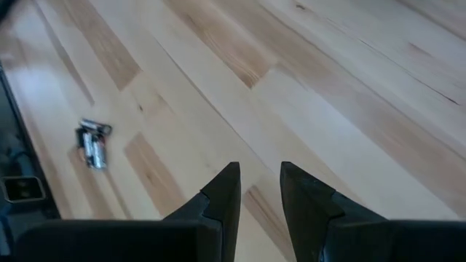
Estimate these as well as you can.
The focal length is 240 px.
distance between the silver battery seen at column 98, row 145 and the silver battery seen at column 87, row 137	25 millimetres.
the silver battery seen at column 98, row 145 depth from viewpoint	322 millimetres.
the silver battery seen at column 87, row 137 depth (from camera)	331 millimetres.
